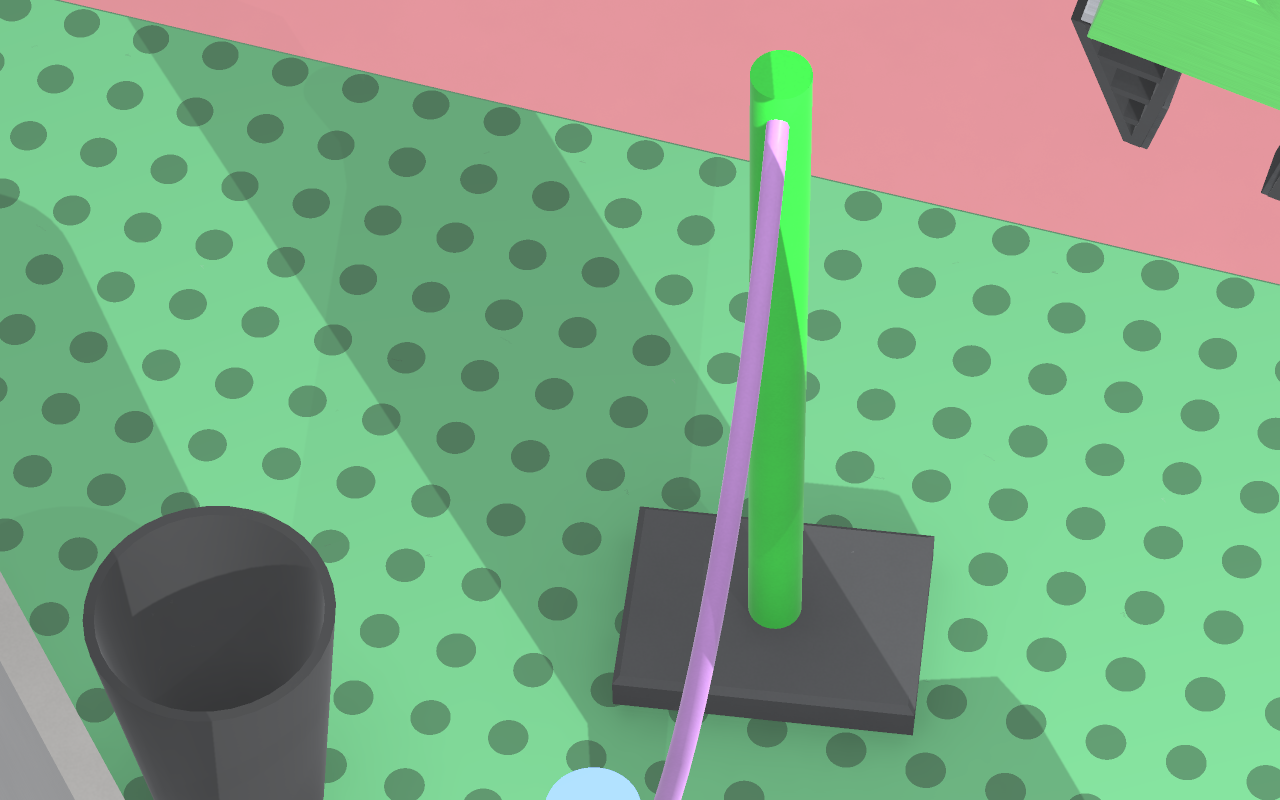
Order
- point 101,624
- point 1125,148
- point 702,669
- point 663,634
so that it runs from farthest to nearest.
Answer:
point 1125,148 → point 663,634 → point 101,624 → point 702,669

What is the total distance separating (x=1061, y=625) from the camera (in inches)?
53.70

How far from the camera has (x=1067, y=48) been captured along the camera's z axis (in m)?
2.592

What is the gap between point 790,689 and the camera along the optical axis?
4.383 ft

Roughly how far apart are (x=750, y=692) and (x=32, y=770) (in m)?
0.266

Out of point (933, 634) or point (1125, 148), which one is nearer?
point (933, 634)

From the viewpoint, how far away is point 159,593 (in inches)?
50.84

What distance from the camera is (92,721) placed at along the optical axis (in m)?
1.351

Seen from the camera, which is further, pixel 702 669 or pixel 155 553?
pixel 155 553

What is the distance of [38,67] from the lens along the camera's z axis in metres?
1.487

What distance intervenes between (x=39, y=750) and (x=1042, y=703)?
13.90 inches

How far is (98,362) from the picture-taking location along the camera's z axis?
56.01 inches

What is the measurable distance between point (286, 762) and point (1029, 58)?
1378 millimetres

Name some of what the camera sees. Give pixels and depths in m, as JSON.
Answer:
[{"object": "cup", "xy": [217, 648], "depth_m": 1.319}]

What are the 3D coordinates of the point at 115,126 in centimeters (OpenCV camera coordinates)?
(-16.5, -8.6, 147.4)

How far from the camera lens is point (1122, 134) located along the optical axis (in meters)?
1.235

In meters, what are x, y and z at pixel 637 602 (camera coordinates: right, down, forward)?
(-0.001, 0.059, 1.353)

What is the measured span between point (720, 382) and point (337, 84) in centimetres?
16.7
